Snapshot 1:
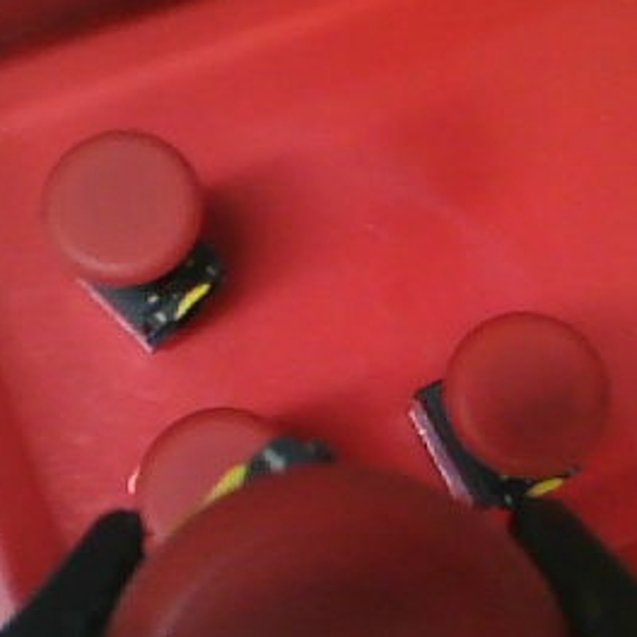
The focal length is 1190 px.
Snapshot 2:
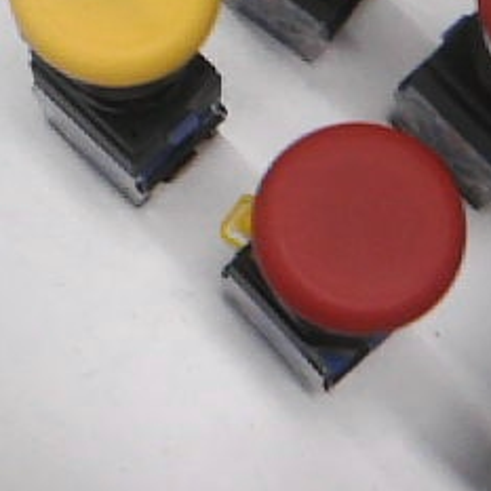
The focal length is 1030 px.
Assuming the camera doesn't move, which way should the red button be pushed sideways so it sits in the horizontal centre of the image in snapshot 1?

right

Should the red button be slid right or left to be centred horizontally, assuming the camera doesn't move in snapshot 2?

left

